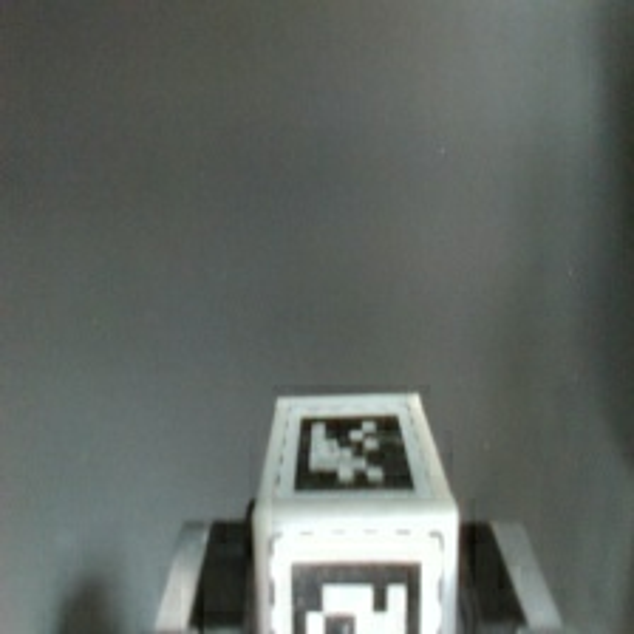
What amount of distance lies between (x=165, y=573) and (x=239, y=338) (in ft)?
0.194

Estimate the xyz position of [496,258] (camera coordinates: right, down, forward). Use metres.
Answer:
(0.066, -0.011, 0.168)

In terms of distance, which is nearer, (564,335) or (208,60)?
(208,60)

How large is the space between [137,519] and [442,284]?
12.4 cm

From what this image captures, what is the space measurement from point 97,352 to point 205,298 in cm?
3.9

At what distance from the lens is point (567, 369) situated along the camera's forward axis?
0.581ft

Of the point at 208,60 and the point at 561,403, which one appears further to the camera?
the point at 561,403

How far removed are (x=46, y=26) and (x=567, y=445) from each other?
208 millimetres

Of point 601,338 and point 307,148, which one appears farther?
point 601,338

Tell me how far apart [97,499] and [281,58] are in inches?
4.40

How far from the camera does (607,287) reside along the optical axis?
17.4cm

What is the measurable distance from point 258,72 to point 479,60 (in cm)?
7.8

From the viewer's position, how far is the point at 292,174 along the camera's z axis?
0.515 ft

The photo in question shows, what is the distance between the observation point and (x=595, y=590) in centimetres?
19.1

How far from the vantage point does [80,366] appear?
158 mm

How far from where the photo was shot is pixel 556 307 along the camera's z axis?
173 millimetres

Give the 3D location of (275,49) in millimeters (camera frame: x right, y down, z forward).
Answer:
(-15, -50, 151)

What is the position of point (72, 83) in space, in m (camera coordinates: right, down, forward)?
(-0.082, -0.042, 0.147)

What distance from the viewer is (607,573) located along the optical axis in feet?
0.625

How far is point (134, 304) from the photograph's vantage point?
0.158 m

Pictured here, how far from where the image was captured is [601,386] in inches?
7.07
